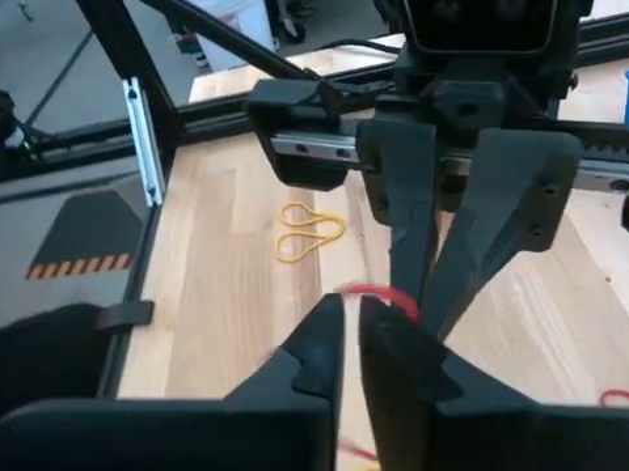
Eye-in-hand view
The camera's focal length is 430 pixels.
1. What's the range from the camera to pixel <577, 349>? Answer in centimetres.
around 31.4 cm
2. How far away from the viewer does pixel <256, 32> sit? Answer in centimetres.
around 211.8 cm
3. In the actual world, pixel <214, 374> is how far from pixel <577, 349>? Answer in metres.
around 0.285 m
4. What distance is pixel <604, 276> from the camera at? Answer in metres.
around 0.347 m
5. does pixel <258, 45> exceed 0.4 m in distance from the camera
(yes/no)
yes
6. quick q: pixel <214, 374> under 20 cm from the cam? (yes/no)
no
